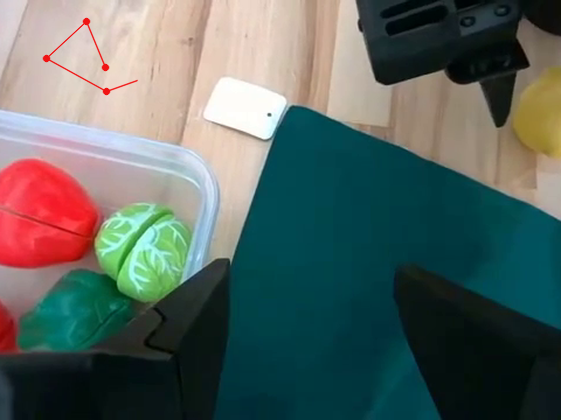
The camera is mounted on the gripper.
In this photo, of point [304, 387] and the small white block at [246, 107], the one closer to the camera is point [304, 387].
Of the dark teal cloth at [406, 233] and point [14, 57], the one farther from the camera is point [14, 57].
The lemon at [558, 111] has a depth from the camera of 22.3cm.
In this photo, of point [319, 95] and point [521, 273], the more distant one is point [319, 95].
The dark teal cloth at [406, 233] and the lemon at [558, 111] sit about 11.2cm from each other.
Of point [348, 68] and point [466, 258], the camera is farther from point [348, 68].
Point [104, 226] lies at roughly 19.5cm from the camera.
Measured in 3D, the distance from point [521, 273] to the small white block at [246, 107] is 20.0cm.
